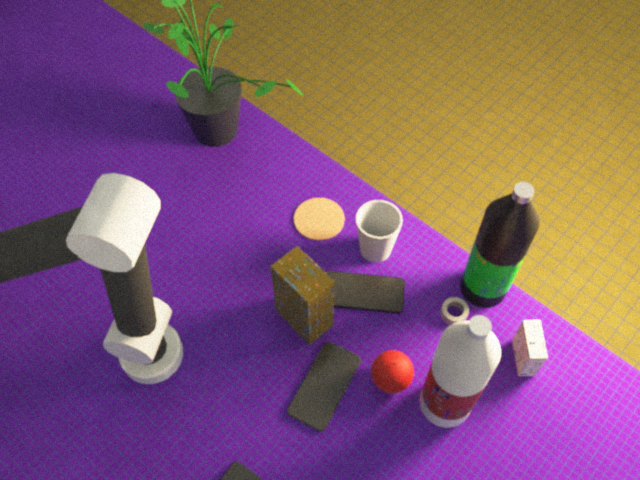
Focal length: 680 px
### Can you see whether point <225, 93> or the box at <303, 294> is farther from the camera?
Options: the box at <303, 294> | point <225, 93>
point <225, 93>

### Is it point <463, 289> or the bottle at <459, 371> that's farther from the camera?
Options: the bottle at <459, 371> | point <463, 289>
point <463, 289>

### Is distance camera to point <387, 225> smaller than 100 cm?
Options: Yes | No
No

